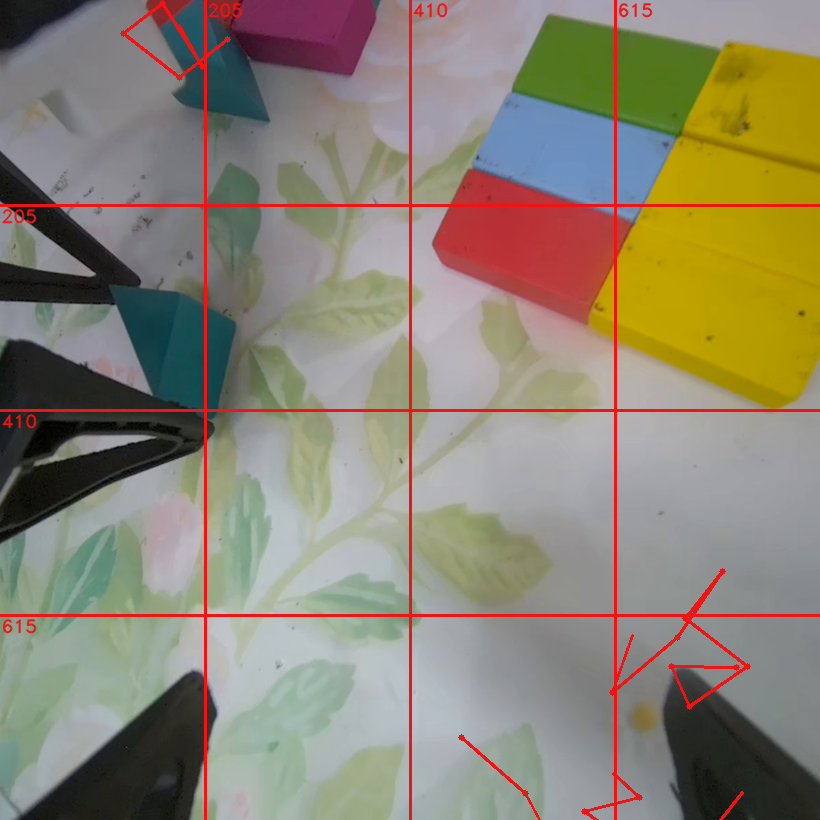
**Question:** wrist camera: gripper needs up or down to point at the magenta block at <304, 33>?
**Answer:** Up in the wrist-cam view.

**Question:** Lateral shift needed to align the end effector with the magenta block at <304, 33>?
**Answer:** Maybe 2.3 inches to the left.

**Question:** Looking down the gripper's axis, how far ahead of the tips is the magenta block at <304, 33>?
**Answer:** 7.4 inches more.

